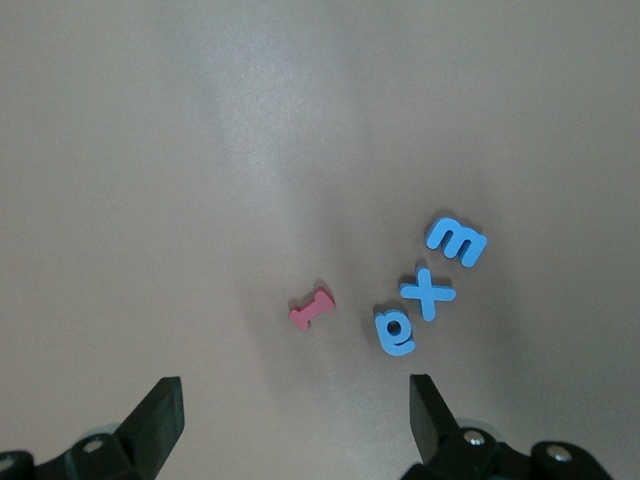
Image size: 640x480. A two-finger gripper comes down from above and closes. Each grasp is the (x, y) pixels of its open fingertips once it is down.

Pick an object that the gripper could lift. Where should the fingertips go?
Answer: [[277, 325], [347, 288]]

